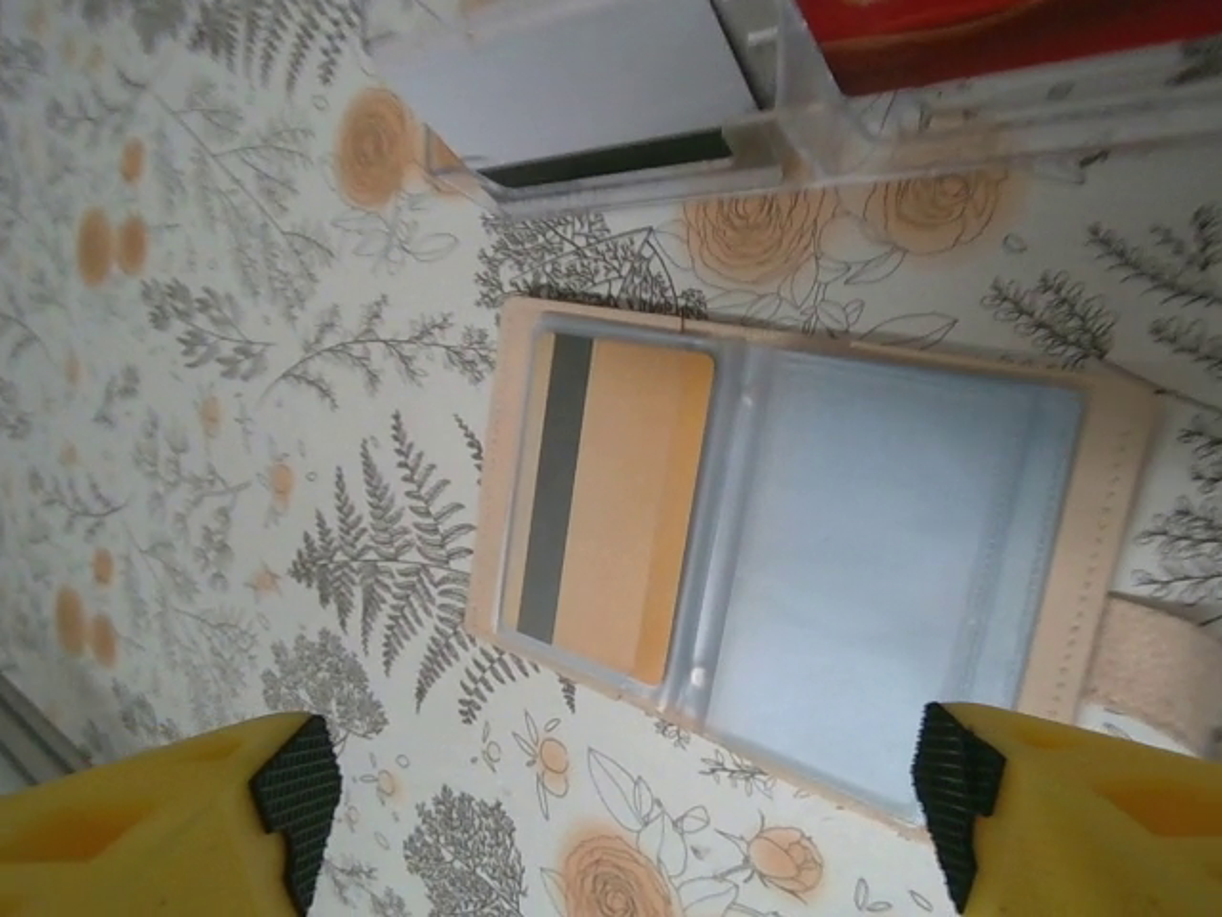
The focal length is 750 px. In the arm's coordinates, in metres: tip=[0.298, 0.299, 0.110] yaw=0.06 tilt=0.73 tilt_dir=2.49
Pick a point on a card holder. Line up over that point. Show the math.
Card holder: pixel (898, 554)
Going straight down, the gripper lands at: (843, 617)
Offset right in the picture ~ 0.012 m
Offset up in the picture ~ 0.015 m
Picture right, in the arm's axes = (cos(yaw), sin(yaw)) = (cos(0.06), sin(0.06)) = (0.998, 0.060)
Picture up, in the arm's axes = (-sin(yaw), cos(yaw)) = (-0.060, 0.998)
Move = offset right * picture right + offset up * picture up = 0.012 * (0.998, 0.060) + 0.015 * (-0.060, 0.998) = (0.011, 0.016) m
Goal = tip + move = (0.298, 0.299) + (0.011, 0.016) = (0.309, 0.315) m
Distance to move = sqrt(0.011**2 + 0.016**2) = 0.019 m
Lined up before the move (within 0.02 m)? 0.019 < 0.02, so yes
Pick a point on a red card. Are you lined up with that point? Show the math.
Red card: pixel (993, 29)
Going straight down, the gripper lands at: (843, 617)
Offset right in the picture ~ 0.035 m
Offset up in the picture ~ 0.114 m
Picture right, in the arm's axes = (cos(yaw), sin(yaw)) = (cos(0.06), sin(0.06)) = (0.998, 0.060)
Picture up, in the arm's axes = (-sin(yaw), cos(yaw)) = (-0.060, 0.998)
Move = offset right * picture right + offset up * picture up = 0.035 * (0.998, 0.060) + 0.114 * (-0.060, 0.998) = (0.028, 0.116) m
Goal = tip + move = (0.298, 0.299) + (0.028, 0.116) = (0.326, 0.415) m
Distance to move = sqrt(0.028**2 + 0.116**2) = 0.119 m
Lined up (within 0.02 m)? 0.119 >= 0.02, so no
